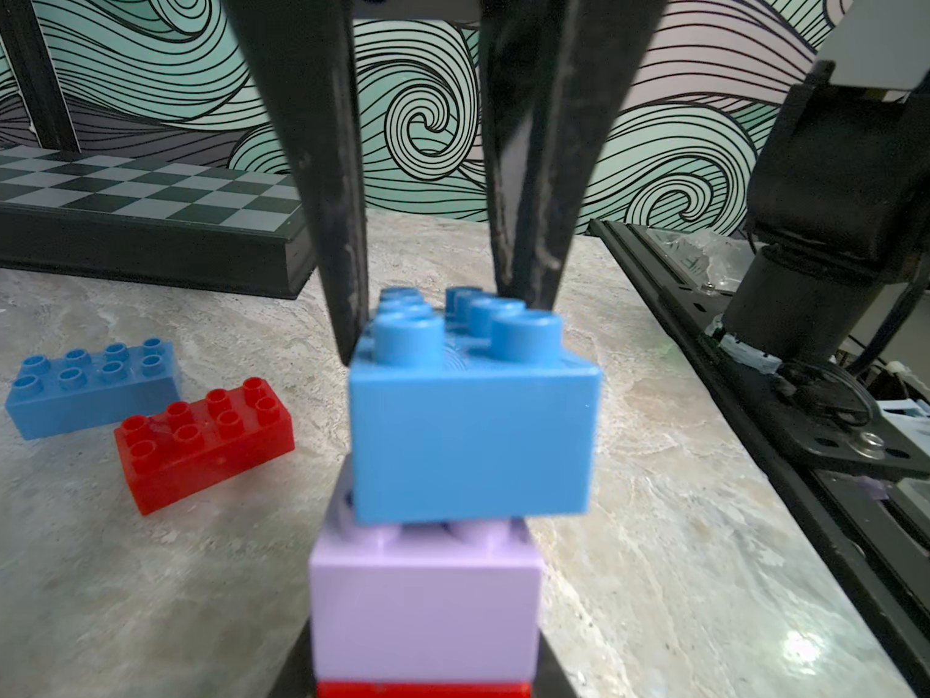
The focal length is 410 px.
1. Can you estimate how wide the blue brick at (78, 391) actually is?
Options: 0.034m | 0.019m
0.034m
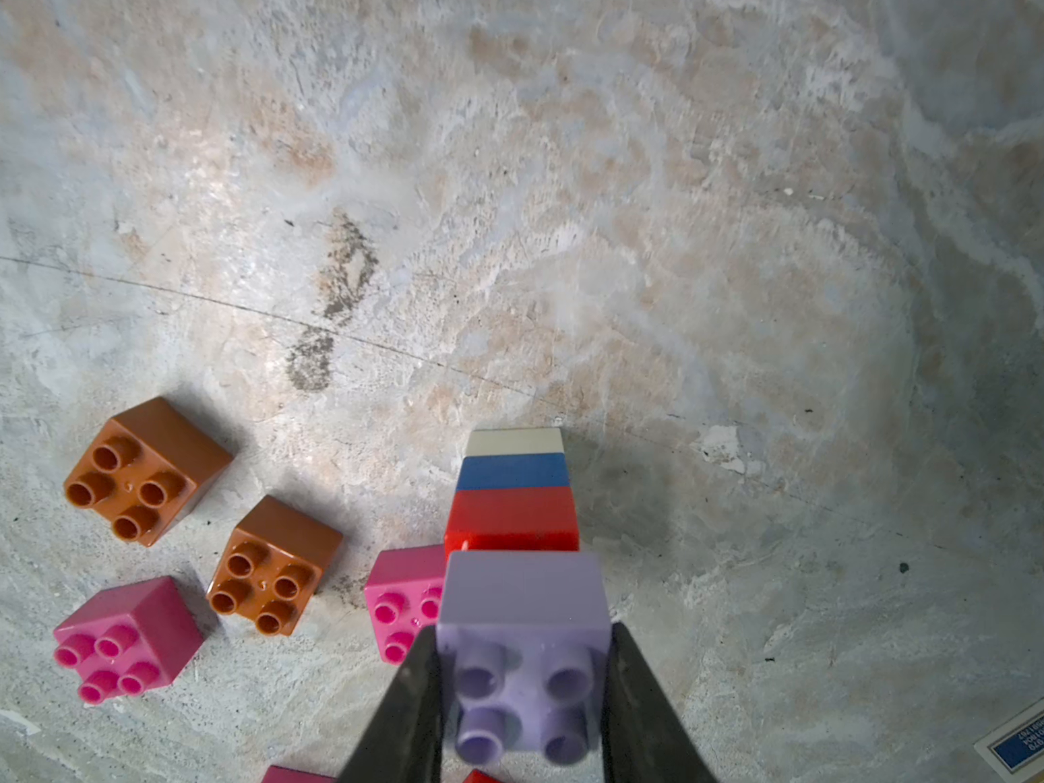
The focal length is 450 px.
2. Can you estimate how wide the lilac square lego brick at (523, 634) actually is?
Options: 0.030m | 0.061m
0.030m
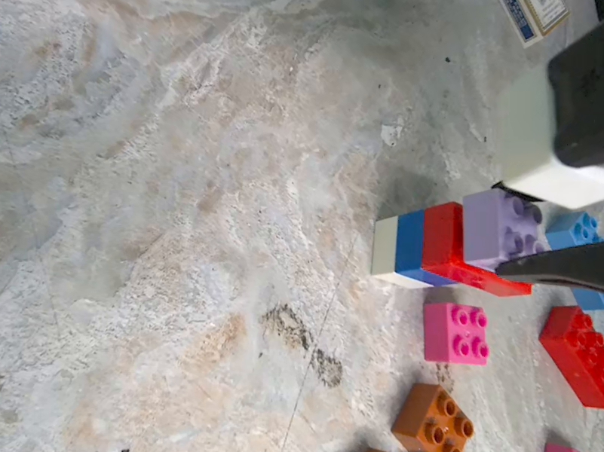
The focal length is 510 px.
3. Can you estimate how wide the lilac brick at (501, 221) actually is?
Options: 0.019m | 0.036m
0.036m
